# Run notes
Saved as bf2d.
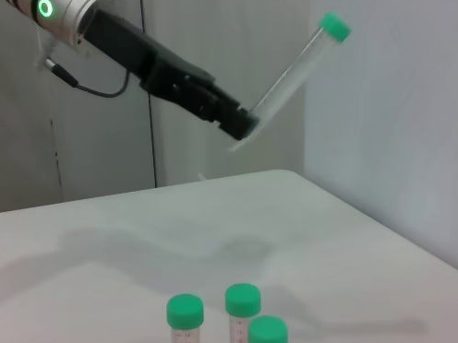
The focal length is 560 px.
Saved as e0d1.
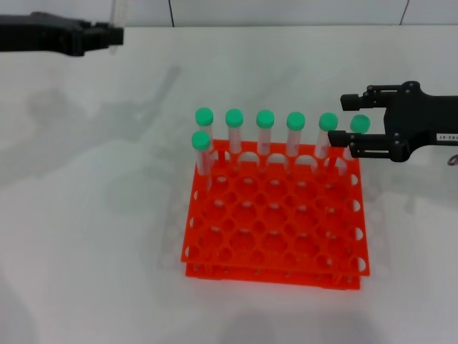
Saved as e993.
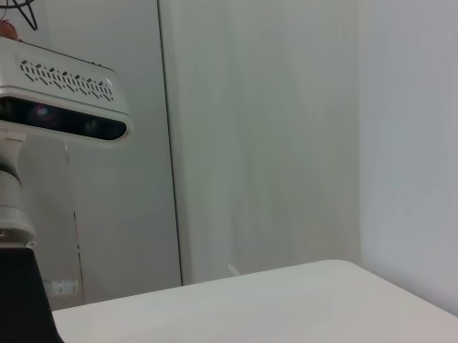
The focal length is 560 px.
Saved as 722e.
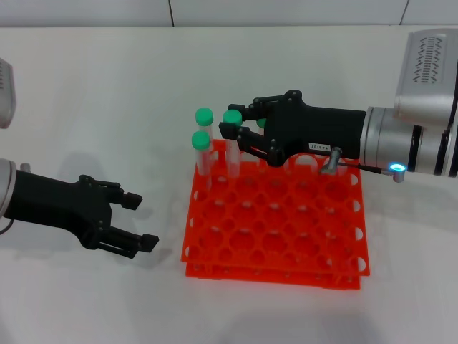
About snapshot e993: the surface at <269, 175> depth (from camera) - 4.5 ft
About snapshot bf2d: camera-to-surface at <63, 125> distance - 6.9 ft
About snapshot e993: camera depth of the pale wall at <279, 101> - 4.2 ft
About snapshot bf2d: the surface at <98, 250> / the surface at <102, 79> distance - 5.1 ft
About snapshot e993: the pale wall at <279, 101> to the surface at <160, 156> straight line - 2.8 ft
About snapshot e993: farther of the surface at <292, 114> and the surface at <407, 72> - The surface at <292, 114>
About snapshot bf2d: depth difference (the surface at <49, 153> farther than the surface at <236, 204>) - 4.3 ft
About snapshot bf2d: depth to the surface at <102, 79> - 6.9 ft
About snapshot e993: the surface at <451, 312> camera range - 2.0 ft
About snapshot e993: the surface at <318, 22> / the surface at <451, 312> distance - 2.2 ft
